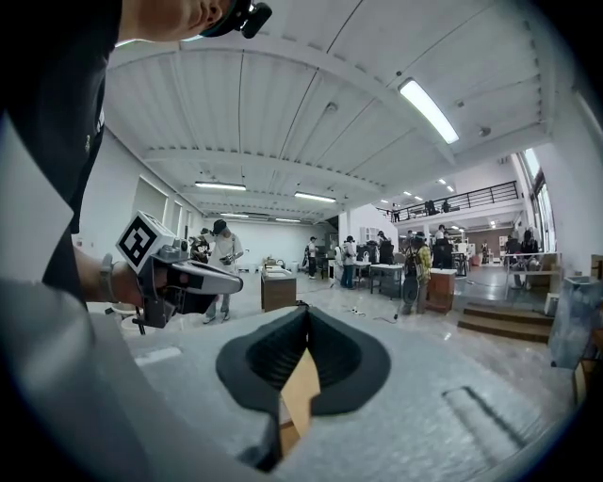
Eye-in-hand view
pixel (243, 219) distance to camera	537 cm
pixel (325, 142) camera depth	212 cm
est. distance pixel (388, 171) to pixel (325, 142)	171 cm
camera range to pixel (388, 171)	281 cm
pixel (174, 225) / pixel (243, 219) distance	249 cm
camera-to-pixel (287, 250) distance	544 cm
